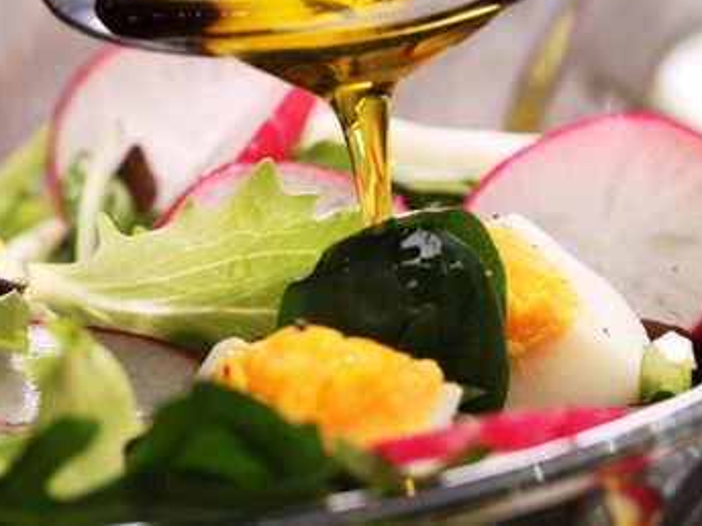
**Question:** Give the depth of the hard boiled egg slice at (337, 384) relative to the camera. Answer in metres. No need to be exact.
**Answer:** around 0.42 m

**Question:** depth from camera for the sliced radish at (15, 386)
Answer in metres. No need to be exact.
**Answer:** around 0.46 m

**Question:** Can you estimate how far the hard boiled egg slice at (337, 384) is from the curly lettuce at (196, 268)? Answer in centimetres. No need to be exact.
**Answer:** around 6 cm

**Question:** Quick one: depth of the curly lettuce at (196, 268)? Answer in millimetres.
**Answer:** around 478 mm

